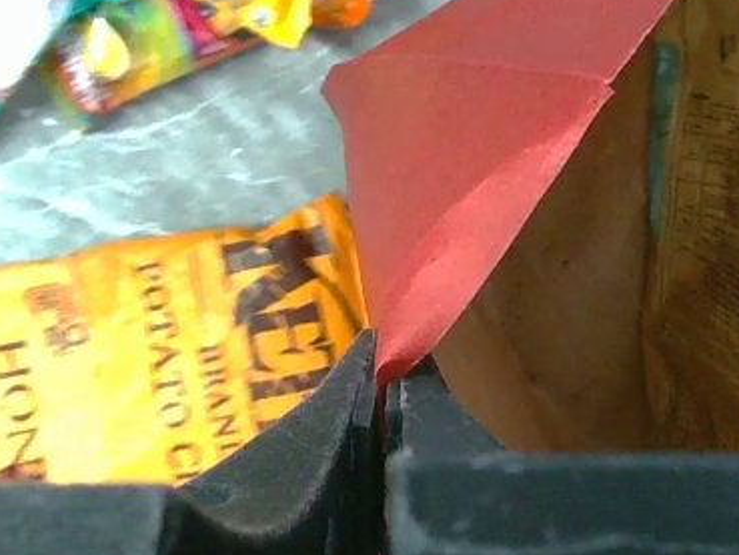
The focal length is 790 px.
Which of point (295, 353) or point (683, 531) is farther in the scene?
point (295, 353)

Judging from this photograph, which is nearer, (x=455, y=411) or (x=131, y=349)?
(x=455, y=411)

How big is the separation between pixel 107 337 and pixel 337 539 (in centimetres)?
29.9

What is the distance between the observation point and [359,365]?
0.124 metres

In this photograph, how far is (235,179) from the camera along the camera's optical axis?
379mm

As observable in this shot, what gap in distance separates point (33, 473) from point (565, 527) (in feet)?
1.222

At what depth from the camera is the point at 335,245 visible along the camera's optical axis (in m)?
0.353

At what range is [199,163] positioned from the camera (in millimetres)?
378

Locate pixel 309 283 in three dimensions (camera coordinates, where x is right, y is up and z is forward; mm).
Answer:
(-26, -2, 350)

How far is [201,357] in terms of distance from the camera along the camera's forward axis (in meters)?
0.352

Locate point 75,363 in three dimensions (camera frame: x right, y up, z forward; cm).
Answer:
(-13.1, -3.8, 36.2)

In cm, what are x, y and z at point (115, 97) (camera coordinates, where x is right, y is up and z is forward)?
(-11.1, 7.9, 35.1)

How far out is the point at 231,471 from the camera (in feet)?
0.275

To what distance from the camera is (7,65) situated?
0.332 m

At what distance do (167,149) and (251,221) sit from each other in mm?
52

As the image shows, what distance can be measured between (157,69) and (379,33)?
0.105m

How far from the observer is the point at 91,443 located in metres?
0.359

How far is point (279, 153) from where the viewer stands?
0.380m

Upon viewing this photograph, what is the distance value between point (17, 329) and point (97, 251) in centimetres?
5.0

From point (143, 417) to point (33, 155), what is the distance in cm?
13.2

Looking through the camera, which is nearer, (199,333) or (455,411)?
(455,411)

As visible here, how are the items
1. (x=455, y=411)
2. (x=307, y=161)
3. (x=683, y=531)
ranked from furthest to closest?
(x=307, y=161), (x=455, y=411), (x=683, y=531)

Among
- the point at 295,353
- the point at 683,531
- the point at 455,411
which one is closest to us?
the point at 683,531
